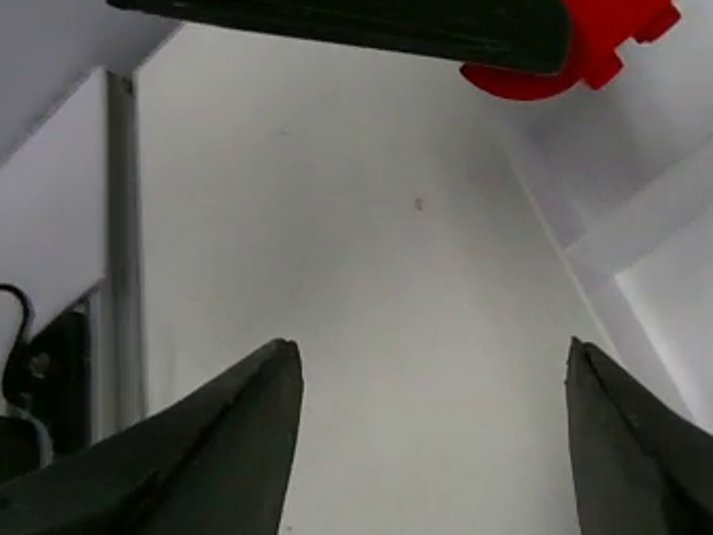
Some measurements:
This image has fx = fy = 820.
Q1. does point (183, 74) sit further than 100 centimetres away from the lens
(yes/no)
A1. no

Q2. does point (221, 445) sit further than 21 centimetres away from the lens
(yes/no)
A2. no

Q3. does point (22, 368) sit further than 25 centimetres away from the lens
(yes/no)
A3. yes

Q4. does point (376, 361) sit further than 60 centimetres away from the lens
(yes/no)
A4. no

Q5. does point (397, 38) sit further than 40 centimetres away from the lens
(yes/no)
A5. no

Q6. does point (114, 198) sit further than 100 centimetres away from the lens
(yes/no)
A6. no

Q7. Tell me the distance between the camera and point (219, 145). (Unit: cm) Reply in plain English.
A7. From the viewpoint of this photo, point (219, 145) is 50.5 centimetres away.

Q8. Length of the straight line joining point (221, 445) and point (114, 198) (cm)? Reply in plain English.
A8. The straight-line distance between point (221, 445) and point (114, 198) is 49.7 centimetres.

